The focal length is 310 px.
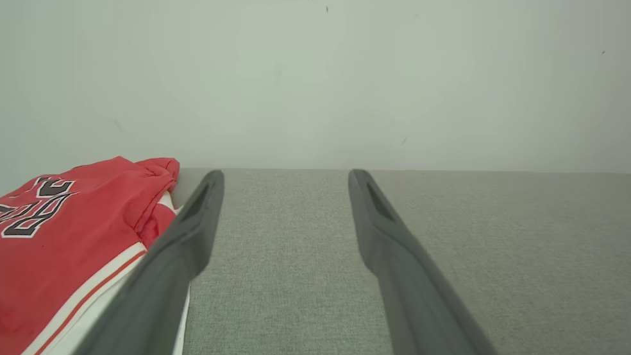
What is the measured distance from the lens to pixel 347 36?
0.574 m

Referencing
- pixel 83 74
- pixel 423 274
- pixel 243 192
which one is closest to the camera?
pixel 423 274

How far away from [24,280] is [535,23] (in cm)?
84.2

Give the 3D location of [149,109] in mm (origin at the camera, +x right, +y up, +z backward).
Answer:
(-330, 135, -579)

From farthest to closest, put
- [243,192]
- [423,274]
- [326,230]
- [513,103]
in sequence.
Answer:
[513,103] > [243,192] > [326,230] > [423,274]

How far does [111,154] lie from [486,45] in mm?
780

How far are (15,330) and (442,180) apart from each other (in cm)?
51.5

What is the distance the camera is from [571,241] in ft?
1.174

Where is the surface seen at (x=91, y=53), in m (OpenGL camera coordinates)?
(-0.417, 0.232, -0.524)

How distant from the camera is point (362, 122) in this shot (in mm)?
645

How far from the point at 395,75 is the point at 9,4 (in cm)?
72.6

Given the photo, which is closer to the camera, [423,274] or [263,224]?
[423,274]

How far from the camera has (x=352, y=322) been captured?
24.6 cm

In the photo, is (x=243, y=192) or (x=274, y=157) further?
(x=274, y=157)

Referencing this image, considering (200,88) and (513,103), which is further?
(513,103)

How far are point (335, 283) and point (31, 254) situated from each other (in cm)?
25.2

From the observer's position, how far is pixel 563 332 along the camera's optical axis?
25.5 cm

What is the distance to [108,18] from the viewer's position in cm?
50.6

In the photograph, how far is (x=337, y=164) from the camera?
0.676 meters

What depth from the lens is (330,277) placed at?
28.2 centimetres

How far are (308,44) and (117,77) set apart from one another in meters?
0.369

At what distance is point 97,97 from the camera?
0.556 m

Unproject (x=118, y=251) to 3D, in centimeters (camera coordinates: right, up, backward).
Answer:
(-17.2, -6.5, -25.4)
